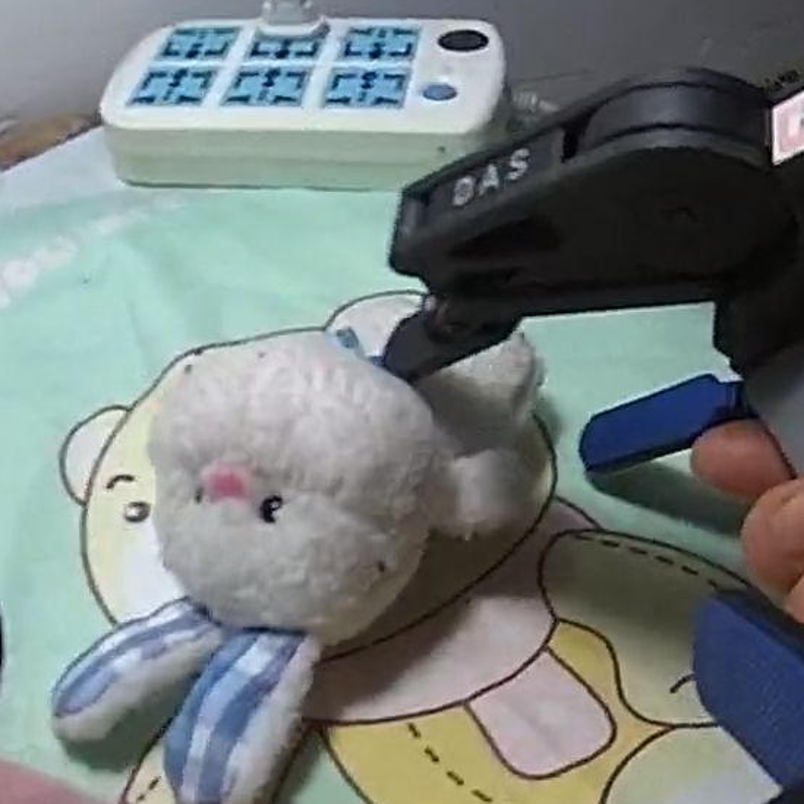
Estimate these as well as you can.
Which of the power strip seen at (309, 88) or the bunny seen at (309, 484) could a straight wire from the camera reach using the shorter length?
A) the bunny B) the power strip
A
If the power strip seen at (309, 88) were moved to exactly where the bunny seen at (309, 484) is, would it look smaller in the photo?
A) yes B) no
B
